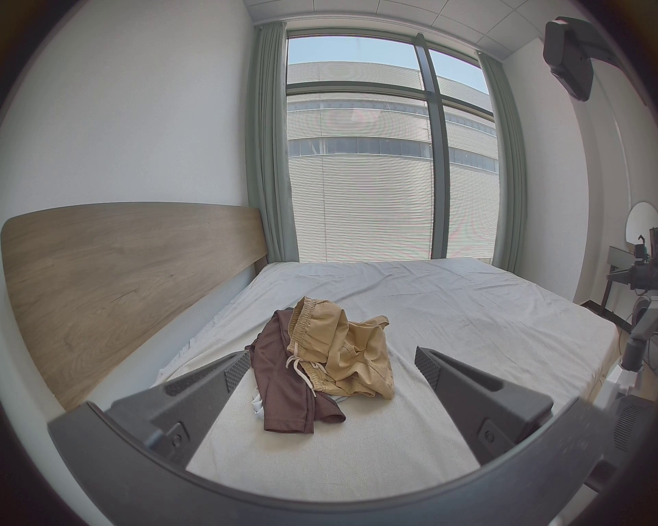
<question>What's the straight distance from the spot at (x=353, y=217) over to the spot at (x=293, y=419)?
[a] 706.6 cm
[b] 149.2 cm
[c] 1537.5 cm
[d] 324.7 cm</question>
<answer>[b] 149.2 cm</answer>
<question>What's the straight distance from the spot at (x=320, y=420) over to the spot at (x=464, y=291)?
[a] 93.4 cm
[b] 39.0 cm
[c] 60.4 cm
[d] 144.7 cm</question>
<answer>[a] 93.4 cm</answer>
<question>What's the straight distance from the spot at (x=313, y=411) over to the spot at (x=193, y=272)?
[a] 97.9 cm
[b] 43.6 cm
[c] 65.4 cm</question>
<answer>[c] 65.4 cm</answer>
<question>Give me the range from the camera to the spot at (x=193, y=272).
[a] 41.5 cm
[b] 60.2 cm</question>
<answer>[b] 60.2 cm</answer>
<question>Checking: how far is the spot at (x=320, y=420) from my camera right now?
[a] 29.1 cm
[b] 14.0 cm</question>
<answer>[a] 29.1 cm</answer>
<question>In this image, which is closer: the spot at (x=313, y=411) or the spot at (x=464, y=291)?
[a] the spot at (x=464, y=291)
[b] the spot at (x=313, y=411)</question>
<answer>[b] the spot at (x=313, y=411)</answer>
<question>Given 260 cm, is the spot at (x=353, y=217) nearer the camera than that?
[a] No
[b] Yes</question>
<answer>[b] Yes</answer>
